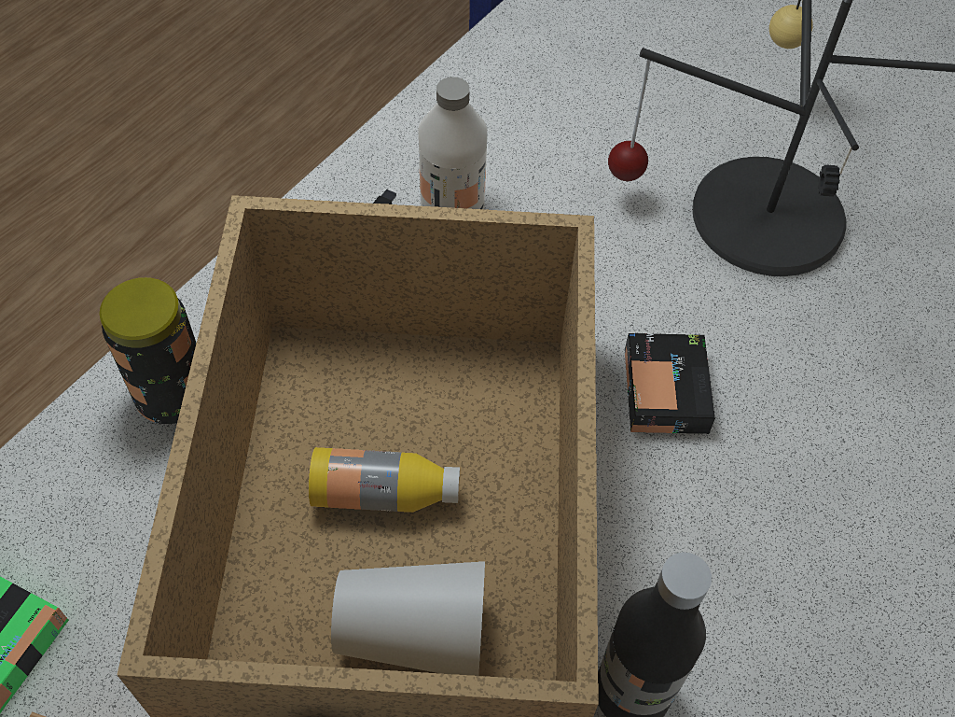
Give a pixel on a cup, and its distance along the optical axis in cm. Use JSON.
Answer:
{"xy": [411, 616], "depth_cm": 79.3}

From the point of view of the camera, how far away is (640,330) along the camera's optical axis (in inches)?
41.01

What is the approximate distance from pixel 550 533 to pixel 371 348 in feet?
0.81

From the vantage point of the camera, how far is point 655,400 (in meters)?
0.96

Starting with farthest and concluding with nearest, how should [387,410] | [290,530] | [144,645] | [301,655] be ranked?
[387,410]
[290,530]
[301,655]
[144,645]

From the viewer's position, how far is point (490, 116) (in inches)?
47.16

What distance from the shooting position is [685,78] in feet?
4.06

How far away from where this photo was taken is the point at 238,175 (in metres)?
1.96

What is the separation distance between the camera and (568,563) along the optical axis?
796 millimetres

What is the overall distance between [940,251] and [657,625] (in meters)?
0.61

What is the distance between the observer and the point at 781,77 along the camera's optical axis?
1.24 meters

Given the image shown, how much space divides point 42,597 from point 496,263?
46.3 cm

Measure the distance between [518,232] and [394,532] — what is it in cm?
27.2

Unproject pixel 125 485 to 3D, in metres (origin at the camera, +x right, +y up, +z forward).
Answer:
(-0.304, -0.110, 0.937)

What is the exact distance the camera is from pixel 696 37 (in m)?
1.28

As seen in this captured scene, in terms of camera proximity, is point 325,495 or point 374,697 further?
point 325,495

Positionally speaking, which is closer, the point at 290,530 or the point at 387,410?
the point at 290,530

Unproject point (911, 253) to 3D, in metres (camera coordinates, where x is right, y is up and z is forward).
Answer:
(0.441, 0.106, 1.102)
